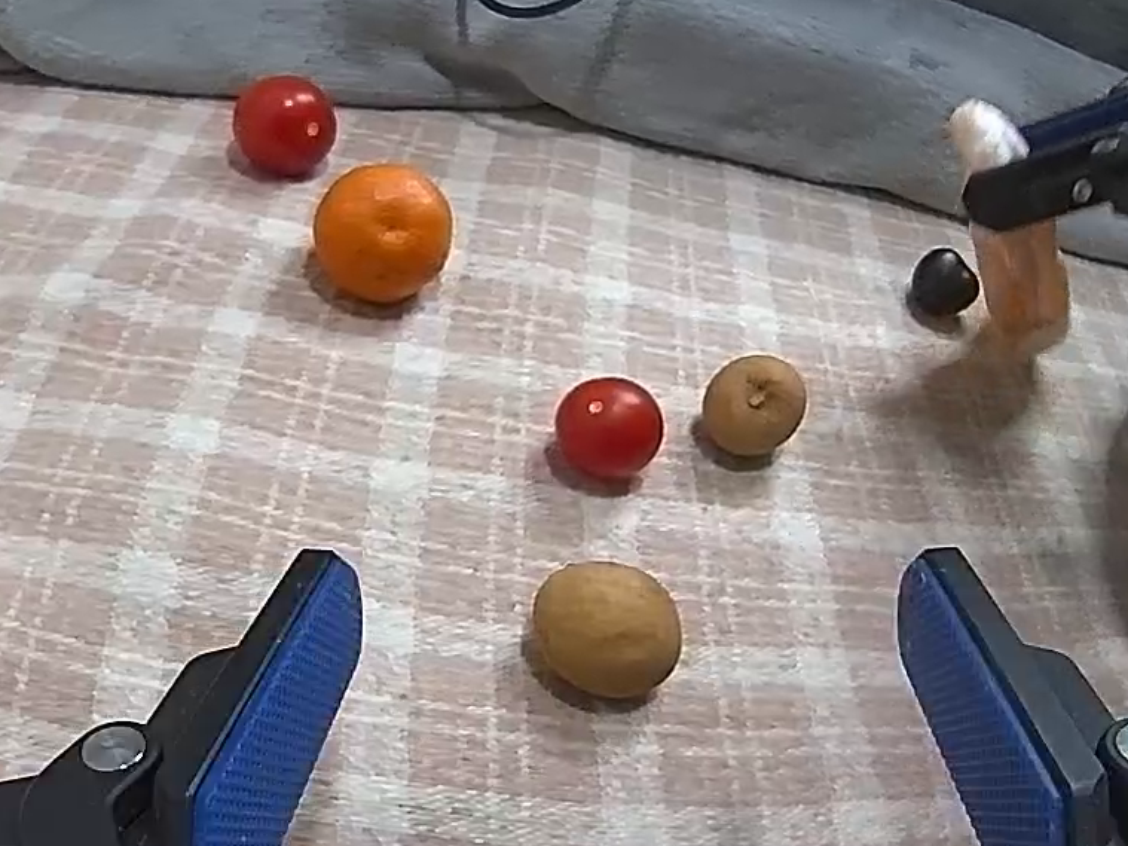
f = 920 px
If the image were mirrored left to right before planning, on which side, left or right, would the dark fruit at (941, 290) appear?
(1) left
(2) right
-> (1)
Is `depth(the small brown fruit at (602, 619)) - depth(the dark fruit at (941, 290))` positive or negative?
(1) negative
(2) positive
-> (1)
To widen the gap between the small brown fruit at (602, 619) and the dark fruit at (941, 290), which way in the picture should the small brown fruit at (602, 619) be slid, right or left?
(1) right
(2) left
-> (2)
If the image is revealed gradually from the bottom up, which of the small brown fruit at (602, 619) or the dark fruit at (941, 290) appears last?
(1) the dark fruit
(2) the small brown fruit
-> (1)
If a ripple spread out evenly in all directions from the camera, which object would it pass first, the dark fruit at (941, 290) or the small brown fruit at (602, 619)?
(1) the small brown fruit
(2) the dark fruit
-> (1)
